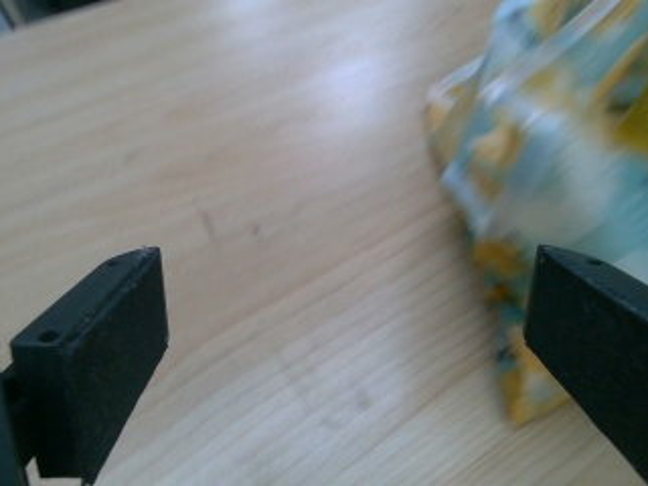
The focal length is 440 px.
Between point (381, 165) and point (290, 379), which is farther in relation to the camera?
point (381, 165)

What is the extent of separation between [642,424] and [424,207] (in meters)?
0.174

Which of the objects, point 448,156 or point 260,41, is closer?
point 448,156

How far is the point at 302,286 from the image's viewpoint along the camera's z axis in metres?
0.210

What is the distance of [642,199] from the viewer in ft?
0.511

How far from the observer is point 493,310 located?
202mm

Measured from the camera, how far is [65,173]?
25.6 cm

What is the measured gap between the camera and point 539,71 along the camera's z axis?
0.611ft

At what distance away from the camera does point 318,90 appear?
0.300m

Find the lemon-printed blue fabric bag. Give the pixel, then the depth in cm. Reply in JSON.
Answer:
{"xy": [576, 191], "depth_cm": 15.4}

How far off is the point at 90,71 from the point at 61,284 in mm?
190

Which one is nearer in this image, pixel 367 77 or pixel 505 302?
pixel 505 302

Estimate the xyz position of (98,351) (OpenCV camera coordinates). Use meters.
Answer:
(-0.036, 0.017, 0.068)

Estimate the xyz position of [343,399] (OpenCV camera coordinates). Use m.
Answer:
(0.008, 0.064, 0.179)

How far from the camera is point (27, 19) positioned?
3.966 ft

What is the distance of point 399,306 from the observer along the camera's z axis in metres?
0.203

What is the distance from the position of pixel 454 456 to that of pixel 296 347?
0.074 m

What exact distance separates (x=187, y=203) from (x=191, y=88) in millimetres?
110
